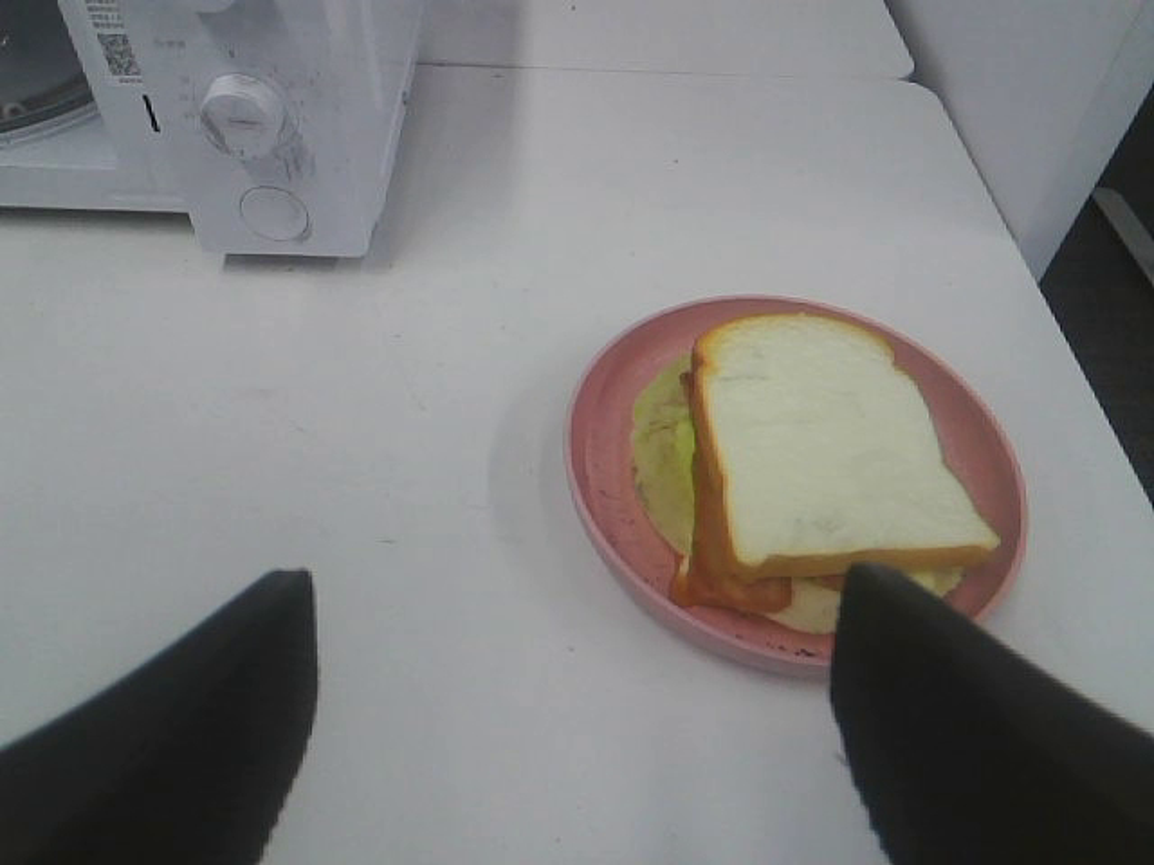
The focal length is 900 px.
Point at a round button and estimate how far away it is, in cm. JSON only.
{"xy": [274, 211], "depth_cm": 49.0}
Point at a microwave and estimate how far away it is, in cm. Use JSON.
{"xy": [242, 116], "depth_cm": 42.8}
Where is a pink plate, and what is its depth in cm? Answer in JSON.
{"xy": [599, 455], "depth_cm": 43.2}
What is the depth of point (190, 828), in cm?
8.3
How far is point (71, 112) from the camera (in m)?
0.498
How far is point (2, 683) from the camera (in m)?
0.360
